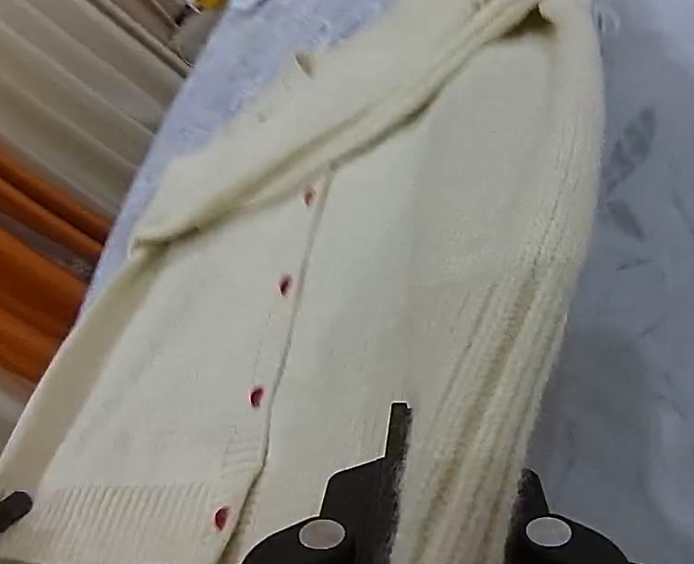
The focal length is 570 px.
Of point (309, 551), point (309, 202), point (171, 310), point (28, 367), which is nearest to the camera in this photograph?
point (309, 551)

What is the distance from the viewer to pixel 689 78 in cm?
24.4

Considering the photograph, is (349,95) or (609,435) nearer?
(609,435)

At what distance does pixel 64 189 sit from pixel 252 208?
123.5cm

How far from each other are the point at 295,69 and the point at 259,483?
17.53 inches

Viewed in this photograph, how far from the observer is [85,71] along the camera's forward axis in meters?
1.63

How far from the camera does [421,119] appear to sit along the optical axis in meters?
0.36

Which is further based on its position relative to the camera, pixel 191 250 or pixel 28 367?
pixel 28 367

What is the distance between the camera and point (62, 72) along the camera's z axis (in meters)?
1.54

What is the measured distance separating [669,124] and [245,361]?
27.6cm

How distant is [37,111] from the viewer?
145.4 centimetres

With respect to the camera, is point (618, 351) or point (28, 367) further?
point (28, 367)

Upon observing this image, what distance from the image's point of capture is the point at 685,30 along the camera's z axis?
26.3 centimetres

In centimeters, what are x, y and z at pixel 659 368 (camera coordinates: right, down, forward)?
(11.6, 3.3, 19.1)

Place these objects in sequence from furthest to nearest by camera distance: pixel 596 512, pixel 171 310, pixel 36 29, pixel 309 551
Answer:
pixel 36 29 > pixel 171 310 > pixel 596 512 > pixel 309 551

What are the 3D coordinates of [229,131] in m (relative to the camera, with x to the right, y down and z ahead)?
(-0.132, -0.163, 0.605)

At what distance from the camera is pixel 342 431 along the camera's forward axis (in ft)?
0.86

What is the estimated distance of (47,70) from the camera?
1.50 meters

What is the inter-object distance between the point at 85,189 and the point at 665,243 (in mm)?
1635

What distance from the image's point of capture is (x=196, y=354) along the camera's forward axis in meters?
0.40

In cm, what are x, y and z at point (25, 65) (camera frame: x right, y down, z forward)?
(-99.4, -63.9, 144.5)

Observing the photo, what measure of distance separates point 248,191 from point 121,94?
1.51 meters

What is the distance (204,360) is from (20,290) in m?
1.21
